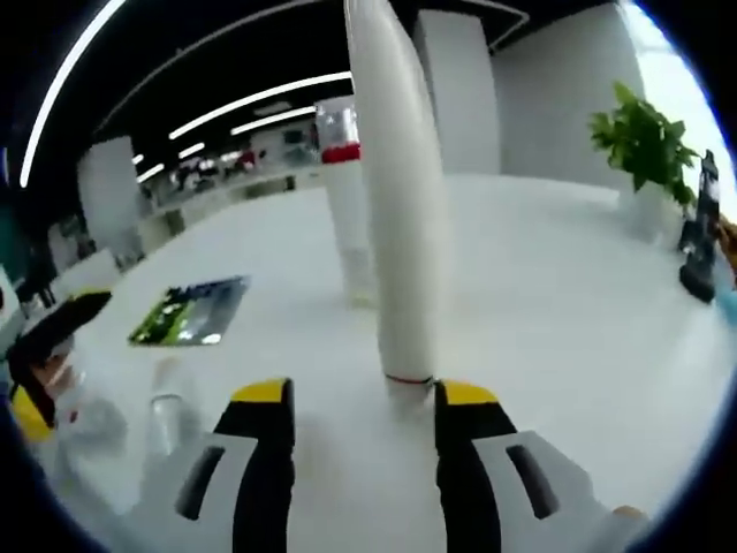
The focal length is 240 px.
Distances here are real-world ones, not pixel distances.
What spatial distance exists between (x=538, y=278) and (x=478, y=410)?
200 millimetres

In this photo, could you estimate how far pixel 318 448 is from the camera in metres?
0.106

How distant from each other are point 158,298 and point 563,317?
498mm

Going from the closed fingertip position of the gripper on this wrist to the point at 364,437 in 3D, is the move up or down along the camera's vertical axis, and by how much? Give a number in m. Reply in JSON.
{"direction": "down", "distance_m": 0.032}

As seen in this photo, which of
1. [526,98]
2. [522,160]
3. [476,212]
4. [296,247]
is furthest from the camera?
[522,160]

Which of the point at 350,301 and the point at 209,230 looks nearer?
the point at 350,301

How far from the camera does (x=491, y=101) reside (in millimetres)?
1834

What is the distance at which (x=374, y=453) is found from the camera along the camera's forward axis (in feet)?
0.333

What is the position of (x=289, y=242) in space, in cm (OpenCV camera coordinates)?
(-12.3, -5.2, 37.6)

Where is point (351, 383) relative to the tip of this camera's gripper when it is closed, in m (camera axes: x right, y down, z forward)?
(-0.021, 0.013, 0.017)

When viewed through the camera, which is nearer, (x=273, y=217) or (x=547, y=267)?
(x=547, y=267)

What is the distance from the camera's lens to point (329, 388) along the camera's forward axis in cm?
14.1

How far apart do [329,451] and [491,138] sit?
9.255 feet

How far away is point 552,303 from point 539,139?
308.2cm

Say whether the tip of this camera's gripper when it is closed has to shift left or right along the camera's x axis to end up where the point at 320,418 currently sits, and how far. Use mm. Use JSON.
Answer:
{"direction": "left", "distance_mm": 38}

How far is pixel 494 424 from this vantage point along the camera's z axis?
6.6 centimetres

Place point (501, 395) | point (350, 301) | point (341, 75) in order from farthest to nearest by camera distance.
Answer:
point (341, 75) → point (350, 301) → point (501, 395)

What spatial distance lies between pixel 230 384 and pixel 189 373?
0.162ft

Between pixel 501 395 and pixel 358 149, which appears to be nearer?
pixel 501 395

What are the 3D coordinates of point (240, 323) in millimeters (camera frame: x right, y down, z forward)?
(-121, 46, 209)

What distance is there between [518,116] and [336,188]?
3572mm

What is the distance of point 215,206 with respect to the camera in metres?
2.261

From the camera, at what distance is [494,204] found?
0.456 metres

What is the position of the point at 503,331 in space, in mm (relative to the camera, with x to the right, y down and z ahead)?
(104, 43, 162)

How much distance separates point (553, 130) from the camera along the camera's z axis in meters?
1.713

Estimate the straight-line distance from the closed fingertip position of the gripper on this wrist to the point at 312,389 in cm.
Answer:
5.1

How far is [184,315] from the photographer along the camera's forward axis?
0.224m
